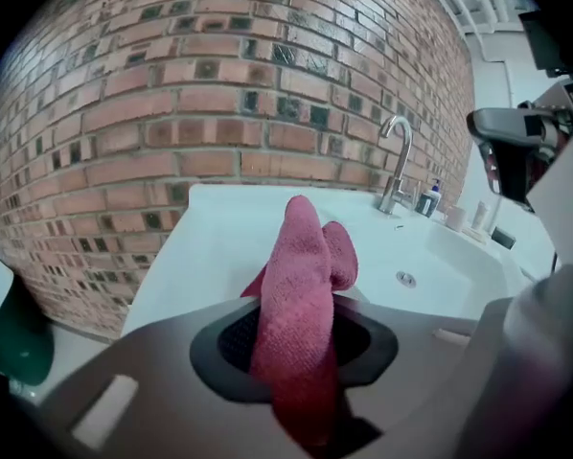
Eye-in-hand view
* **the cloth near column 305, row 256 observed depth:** 3.5 inches
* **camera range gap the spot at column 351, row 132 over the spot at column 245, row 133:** 2.4 inches
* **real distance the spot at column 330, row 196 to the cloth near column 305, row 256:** 12.0 inches
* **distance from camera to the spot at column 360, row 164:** 14.1 inches
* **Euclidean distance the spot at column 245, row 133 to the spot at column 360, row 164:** 12.2 inches
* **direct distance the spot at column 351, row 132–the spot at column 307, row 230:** 13.8 inches
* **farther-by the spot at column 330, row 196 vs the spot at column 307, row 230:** 10.2 inches
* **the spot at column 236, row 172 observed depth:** 10.9 inches
